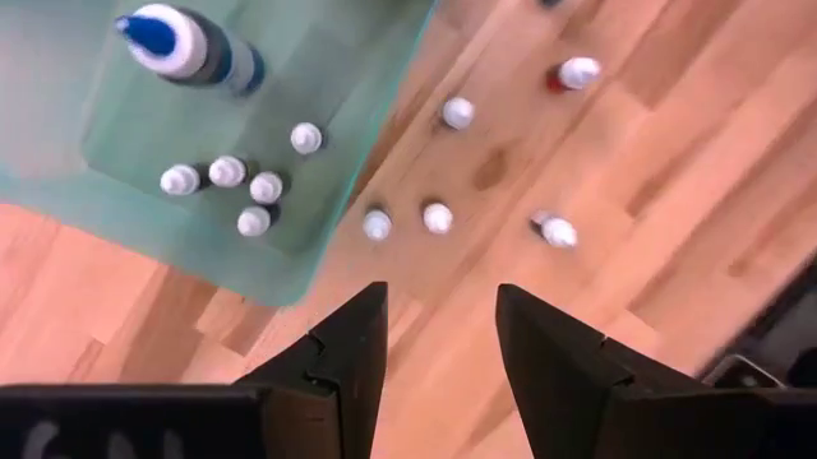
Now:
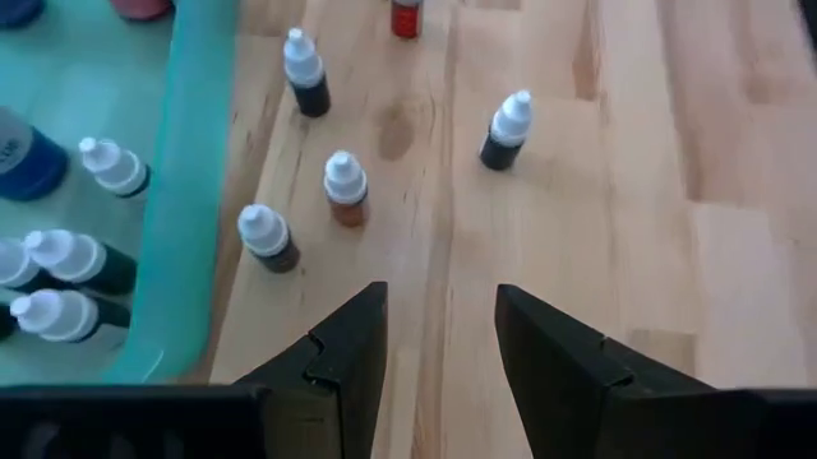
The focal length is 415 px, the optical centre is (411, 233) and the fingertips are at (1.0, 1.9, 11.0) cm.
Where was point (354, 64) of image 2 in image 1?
[497, 95]
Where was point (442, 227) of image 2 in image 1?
[477, 252]
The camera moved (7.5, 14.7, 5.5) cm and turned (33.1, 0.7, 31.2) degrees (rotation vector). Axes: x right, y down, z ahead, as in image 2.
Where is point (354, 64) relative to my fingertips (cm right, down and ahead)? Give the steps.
Match in image 1: (497, 95)
Lens distortion: small
With the camera's turn undone = (497, 95) rotated by (-33.1, -0.7, -31.2) degrees = (472, 308)
Parallax in y = 308 − 64 = 244 px
Pixels from centre = 308 − 233 = 75 px
Depth = (focal length × move down − pixels from centre × move ahead) ÷ parallax = (415 × 14.7 − 75 × 5.5) ÷ 244 = (6100.5 − 412.5) ÷ 244 = 5688 ÷ 244 = 23.3 cm
Right of the camera = (x − centre x) × depth ÷ focal length = (354 − 411) × 23.3 ÷ 415 = -3.2 cm
Down from the camera = (y − centre y) × depth ÷ focal length = (64 − 233) × 23.3 ÷ 415 = -9.5 cm
Offset = (right, down, depth) − fingertips = (-3.2, -9.5, 23.3) − (1.0, 1.9, 11.0) = (-4.2, -11.4, 12.3) cm
Between the fingers? no
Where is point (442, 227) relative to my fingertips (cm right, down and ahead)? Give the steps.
Match in image 1: (477, 252)
Lens distortion: small
With the camera's turn undone = (477, 252) rotated by (-33.1, -0.7, -31.2) degrees = (557, 468)
Parallax in y = 468 − 227 = 241 px
Pixels from centre = 468 − 233 = 235 px
Depth = (focal length × move down − pixels from centre × move ahead) ÷ parallax = (415 × 14.7 − 235 × 5.5) ÷ 241 = (6100.5 − 1292.5) ÷ 241 = 4808 ÷ 241 = 20.0 cm
Right of the camera = (x − centre x) × depth ÷ focal length = (442 − 411) × 20.0 ÷ 415 = 1.5 cm
Down from the camera = (y − centre y) × depth ÷ focal length = (227 − 233) × 20.0 ÷ 415 = -0.3 cm
Offset = (right, down, depth) − fingertips = (1.5, -0.3, 20.0) − (1.0, 1.9, 11.0) = (0.5, -2.2, 9.0) cm
Between the fingers? no
